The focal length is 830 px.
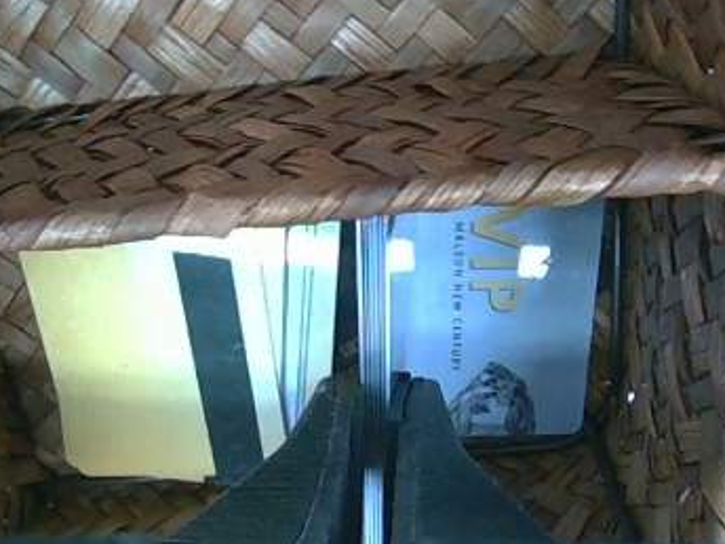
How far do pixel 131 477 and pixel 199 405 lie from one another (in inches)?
1.08

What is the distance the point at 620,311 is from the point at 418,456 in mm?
102

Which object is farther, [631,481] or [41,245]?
[631,481]

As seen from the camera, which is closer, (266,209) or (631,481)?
(266,209)

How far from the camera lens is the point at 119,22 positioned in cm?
17.1

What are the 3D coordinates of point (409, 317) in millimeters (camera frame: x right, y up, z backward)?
(11, -11, -192)

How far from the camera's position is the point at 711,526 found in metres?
0.12

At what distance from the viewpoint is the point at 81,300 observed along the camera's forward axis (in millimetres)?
190

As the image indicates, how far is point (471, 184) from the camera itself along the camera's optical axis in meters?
0.11

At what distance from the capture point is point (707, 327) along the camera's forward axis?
0.401 ft

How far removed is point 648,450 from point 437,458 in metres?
0.08

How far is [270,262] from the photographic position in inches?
7.18

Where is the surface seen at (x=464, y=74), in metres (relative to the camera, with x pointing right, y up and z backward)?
(0.020, 0.039, -0.163)

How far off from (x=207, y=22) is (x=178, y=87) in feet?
0.05

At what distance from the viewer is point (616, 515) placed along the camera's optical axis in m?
0.17

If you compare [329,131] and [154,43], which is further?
[154,43]

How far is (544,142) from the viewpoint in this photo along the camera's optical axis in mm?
120

